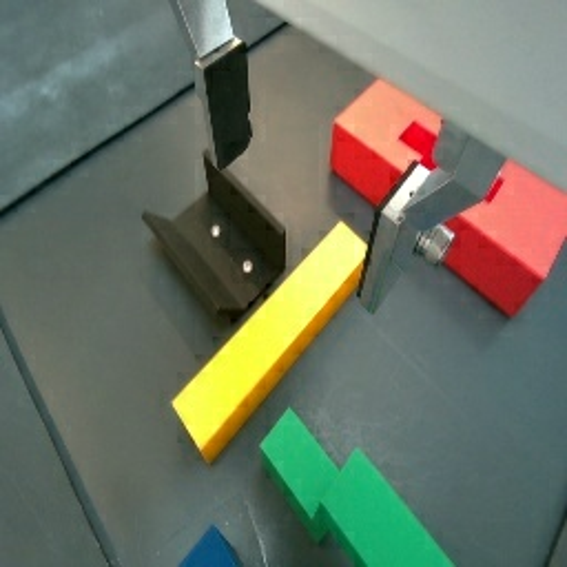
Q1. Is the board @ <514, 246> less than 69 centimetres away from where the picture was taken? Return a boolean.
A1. true

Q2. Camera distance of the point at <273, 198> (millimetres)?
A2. around 405 millimetres

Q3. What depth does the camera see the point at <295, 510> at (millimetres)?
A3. around 256 millimetres

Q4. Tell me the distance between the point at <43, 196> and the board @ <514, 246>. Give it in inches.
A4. around 19.8 inches

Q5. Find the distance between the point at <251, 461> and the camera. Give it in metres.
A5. around 0.280 metres

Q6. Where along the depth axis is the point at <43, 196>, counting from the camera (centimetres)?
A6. around 40.8 centimetres

